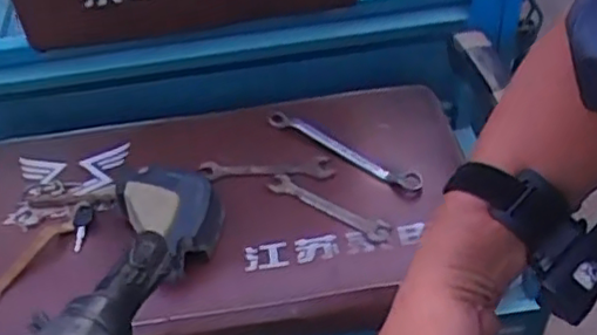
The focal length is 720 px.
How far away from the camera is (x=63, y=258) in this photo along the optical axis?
774 mm

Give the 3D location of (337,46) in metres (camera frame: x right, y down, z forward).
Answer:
(0.049, -0.154, 0.917)

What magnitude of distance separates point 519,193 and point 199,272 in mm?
412

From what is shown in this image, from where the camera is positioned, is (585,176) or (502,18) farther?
(502,18)

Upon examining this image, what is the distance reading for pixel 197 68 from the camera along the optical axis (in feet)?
3.02

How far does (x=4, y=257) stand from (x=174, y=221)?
0.20m

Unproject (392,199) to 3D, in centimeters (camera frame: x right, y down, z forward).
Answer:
(10.5, 3.6, 80.9)

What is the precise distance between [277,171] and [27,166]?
31.3 cm

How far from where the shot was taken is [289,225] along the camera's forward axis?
0.79 metres

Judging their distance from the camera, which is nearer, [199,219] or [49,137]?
[199,219]

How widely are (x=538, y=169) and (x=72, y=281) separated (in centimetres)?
53.5

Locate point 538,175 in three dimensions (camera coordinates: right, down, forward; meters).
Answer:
(0.140, 0.005, 0.425)

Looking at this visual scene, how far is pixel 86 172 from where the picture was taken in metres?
0.86

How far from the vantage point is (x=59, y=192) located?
0.82 m

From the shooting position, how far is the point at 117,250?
803 millimetres

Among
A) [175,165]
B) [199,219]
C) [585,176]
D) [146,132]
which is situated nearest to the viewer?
[585,176]

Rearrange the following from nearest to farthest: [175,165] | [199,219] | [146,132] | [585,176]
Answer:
1. [585,176]
2. [199,219]
3. [175,165]
4. [146,132]

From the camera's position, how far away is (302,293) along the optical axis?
2.407 ft

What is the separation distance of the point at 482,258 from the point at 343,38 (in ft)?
1.75

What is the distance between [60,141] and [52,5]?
17.1cm

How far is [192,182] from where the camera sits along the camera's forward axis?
787 mm

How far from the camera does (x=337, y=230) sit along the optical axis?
780mm

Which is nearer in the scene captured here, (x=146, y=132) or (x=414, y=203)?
(x=414, y=203)
